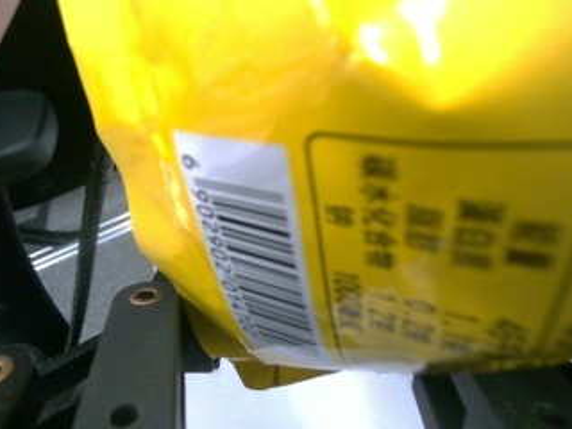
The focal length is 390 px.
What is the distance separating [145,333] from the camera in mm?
68

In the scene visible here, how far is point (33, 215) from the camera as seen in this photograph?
1.245 meters

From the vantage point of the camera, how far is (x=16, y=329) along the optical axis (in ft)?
0.966

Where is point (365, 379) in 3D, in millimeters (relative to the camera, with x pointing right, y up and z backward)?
(34, -71, -170)

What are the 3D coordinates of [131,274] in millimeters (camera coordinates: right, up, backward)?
(-436, -169, -1059)

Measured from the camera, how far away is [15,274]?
0.902 ft

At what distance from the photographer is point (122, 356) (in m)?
0.062

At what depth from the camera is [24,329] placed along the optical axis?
0.978ft

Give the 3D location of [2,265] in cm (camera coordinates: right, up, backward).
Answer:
(-20.6, -3.7, -26.4)

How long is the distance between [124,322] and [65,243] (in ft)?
4.152

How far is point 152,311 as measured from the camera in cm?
7.3

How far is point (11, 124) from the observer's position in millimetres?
209

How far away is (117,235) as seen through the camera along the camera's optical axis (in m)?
1.155
